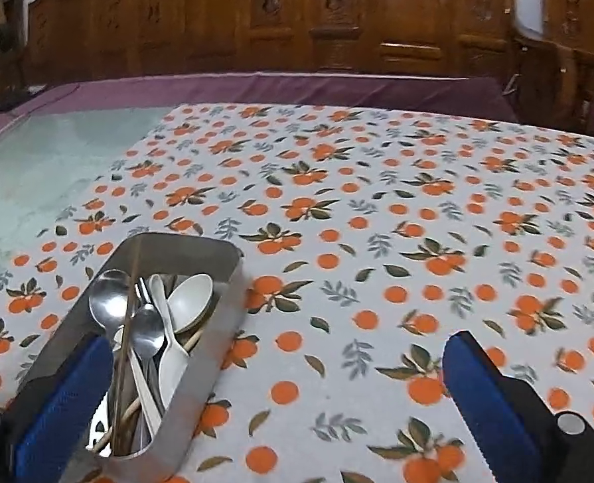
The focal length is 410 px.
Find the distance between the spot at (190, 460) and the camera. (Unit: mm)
The depth is 251 mm.
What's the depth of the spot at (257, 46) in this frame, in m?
I'd say 1.299 m.
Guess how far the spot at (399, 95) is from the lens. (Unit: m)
Its depth is about 1.051 m.
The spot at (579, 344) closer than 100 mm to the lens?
no
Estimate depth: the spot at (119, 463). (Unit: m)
Roughly 0.205 m.
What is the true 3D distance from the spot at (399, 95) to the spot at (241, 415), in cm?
Somewhere around 98.9 cm.
